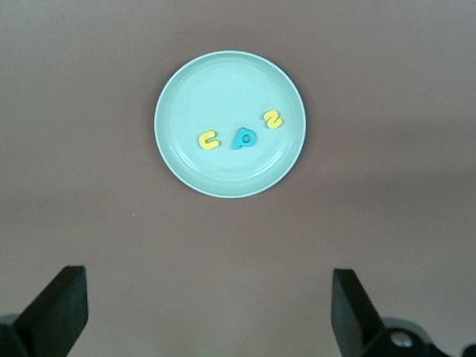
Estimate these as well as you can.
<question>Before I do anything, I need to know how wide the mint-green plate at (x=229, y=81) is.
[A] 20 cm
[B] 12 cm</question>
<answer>[A] 20 cm</answer>
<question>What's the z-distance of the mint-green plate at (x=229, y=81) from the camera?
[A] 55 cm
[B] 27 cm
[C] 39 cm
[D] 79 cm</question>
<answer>[A] 55 cm</answer>
